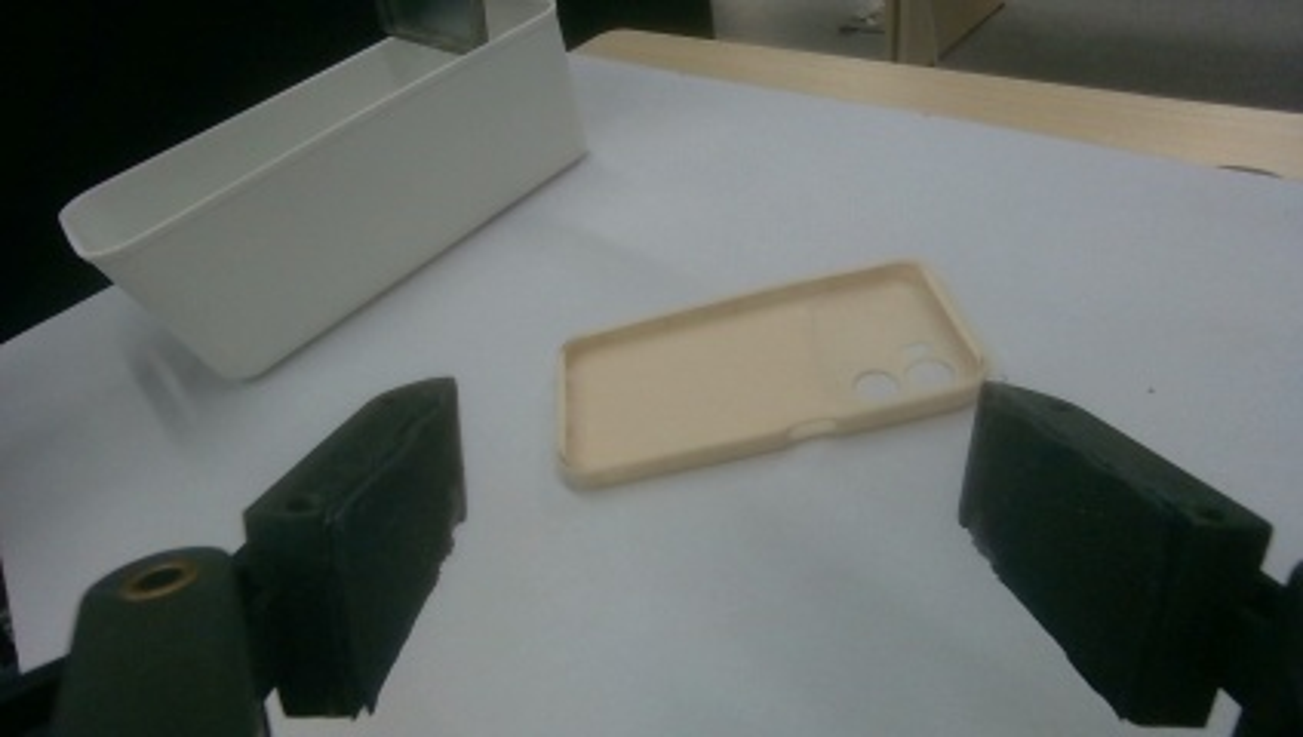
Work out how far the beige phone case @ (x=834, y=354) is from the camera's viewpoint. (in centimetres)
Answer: approximately 27.9 centimetres
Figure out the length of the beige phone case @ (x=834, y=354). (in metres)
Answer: approximately 0.170 metres
